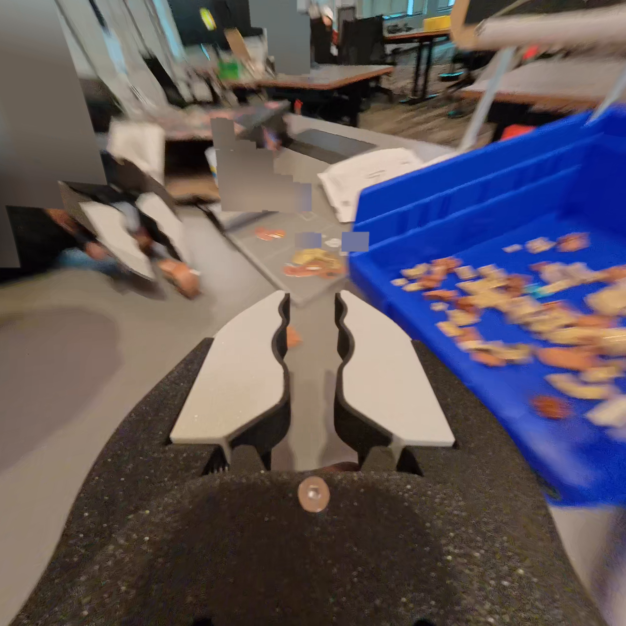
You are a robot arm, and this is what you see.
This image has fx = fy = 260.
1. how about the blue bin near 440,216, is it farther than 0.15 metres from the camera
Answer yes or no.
yes
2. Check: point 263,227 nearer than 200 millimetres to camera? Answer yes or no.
no
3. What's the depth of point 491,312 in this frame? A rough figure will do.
24 centimetres or so.
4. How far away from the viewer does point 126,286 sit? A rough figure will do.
32 centimetres or so.
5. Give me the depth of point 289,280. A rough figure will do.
29 centimetres.
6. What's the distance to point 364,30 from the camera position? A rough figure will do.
It's roughly 253 centimetres from the lens.
